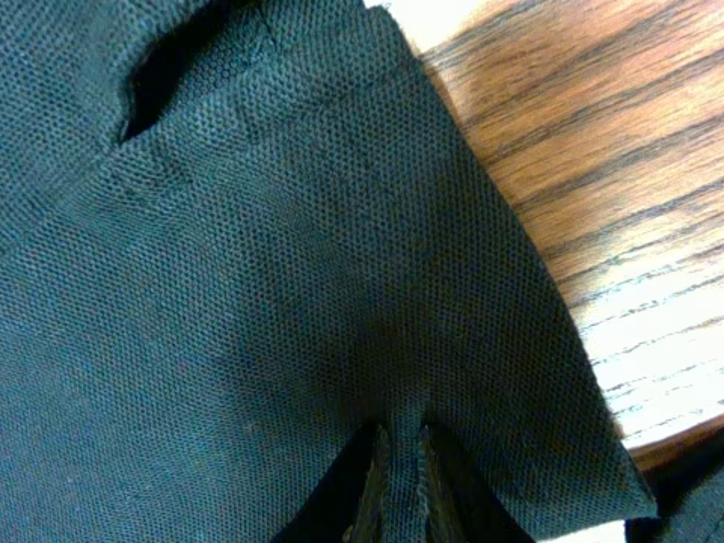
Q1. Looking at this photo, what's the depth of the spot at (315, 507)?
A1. Around 6.2 cm.

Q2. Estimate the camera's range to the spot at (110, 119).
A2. That's 7.9 cm.

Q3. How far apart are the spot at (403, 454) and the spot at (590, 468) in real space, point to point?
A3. 3.6 cm or so.

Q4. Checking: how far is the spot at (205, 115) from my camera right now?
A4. 7.7 cm from the camera.

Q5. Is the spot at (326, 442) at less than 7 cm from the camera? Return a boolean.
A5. False

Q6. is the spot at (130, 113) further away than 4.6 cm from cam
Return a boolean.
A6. True

